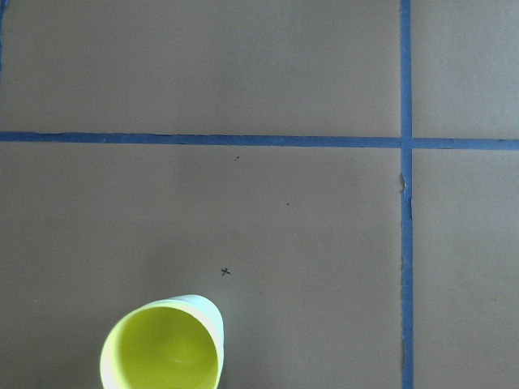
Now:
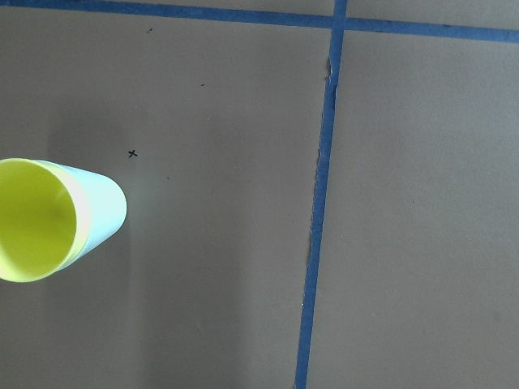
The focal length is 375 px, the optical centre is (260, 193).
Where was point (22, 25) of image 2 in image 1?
[117, 159]
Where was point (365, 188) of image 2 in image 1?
[449, 290]
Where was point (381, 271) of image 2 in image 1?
[474, 371]
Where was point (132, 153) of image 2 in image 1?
[225, 271]
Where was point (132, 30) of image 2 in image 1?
[221, 158]
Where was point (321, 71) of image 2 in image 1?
[396, 185]
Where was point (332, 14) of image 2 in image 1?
[399, 135]
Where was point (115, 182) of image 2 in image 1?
[210, 300]
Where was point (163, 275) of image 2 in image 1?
out of view
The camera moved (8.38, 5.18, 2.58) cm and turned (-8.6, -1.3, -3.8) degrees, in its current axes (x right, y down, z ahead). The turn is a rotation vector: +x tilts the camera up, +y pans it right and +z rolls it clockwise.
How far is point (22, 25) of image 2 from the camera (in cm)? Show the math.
Match in image 1: (117, 159)
Lens distortion: small
With the camera's turn undone = (117, 159) rotated by (8.6, 1.3, 3.8) degrees = (127, 92)
Shift in x = 127 - 22 = 105 px
Pixels from centre = 127 - 260 = -133 px
Depth = (focal length × move right - pixels from centre × move ahead) / shift = (375 × 8.38 - (-133) × 2.58) / 105 = (3142.5 - (-343.14)) / 105 = 3485.64 / 105 = 33.2 cm
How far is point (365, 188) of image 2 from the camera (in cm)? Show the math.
Match in image 1: (449, 290)
Lens distortion: small
With the camera's turn undone = (449, 290) rotated by (8.6, 1.3, 3.8) degrees = (449, 245)
Shift in x = 449 - 365 = 84 px
Pixels from centre = 449 - 260 = 189 px
Depth = (focal length × move right - pixels from centre × move ahead) / shift = (375 × 8.38 - 189 × 2.58) / 84 = (3142.5 - 487.62) / 84 = 2654.88 / 84 = 31.6 cm
